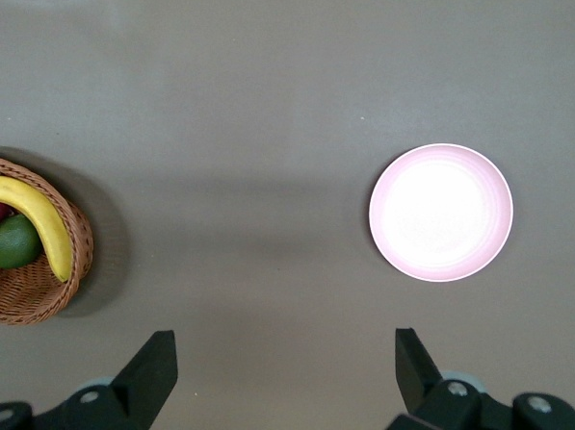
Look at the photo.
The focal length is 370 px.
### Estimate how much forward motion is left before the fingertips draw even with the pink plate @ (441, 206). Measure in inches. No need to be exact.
~15 inches

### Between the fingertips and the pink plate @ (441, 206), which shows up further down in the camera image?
the fingertips

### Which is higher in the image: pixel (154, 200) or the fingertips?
pixel (154, 200)

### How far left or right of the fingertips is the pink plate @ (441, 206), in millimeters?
right 204 millimeters

